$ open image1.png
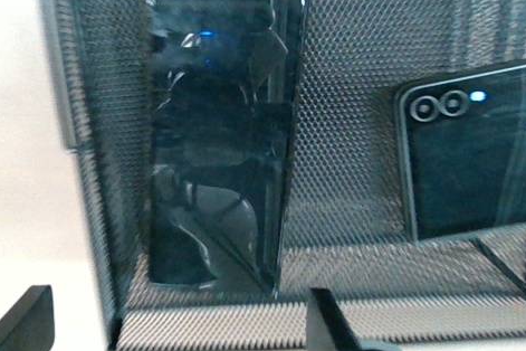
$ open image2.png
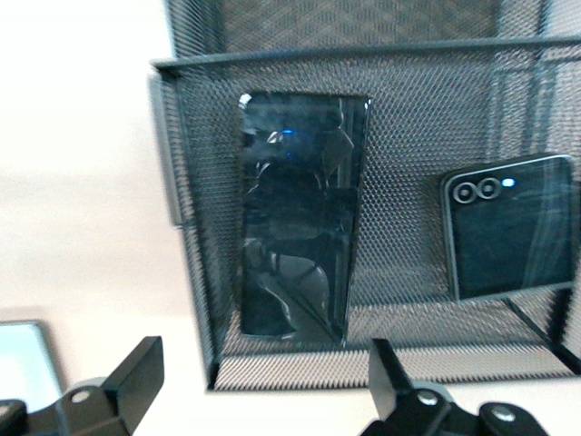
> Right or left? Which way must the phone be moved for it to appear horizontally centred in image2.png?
Left
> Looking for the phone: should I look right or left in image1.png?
Right
